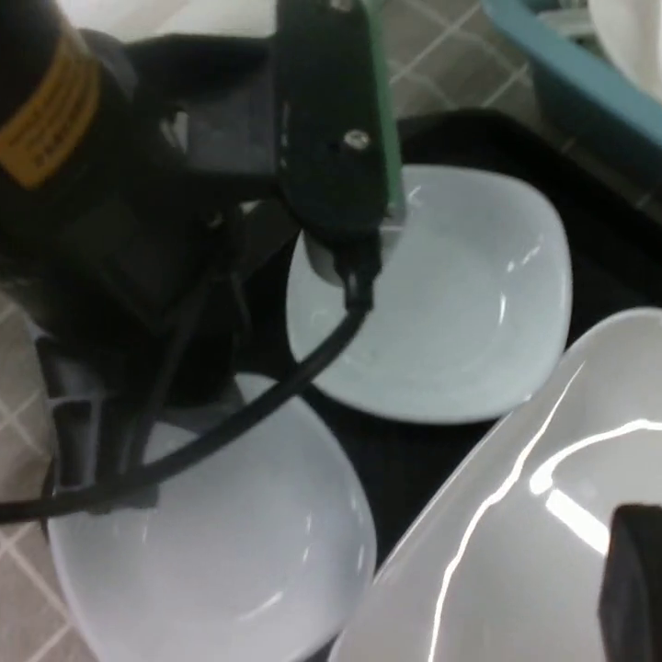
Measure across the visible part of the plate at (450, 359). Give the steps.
Physical size ≈ 12.3 cm
Edges: (415, 422), (516, 179)
Size in pixels = sqrt((516 - 415)^2 + (422 - 179)^2) = 263 px
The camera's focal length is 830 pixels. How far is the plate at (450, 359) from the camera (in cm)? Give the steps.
Distance from the camera = focal length * physical size / size in pixels = 830 * 12.3 / 263 = 38.8 cm
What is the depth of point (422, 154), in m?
0.415
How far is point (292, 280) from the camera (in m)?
0.379
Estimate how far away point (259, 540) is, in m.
0.363
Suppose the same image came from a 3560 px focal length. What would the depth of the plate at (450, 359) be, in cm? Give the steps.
Distance from the camera = focal length * physical size / size in pixels = 3560 * 12.3 / 263 = 166.5 cm
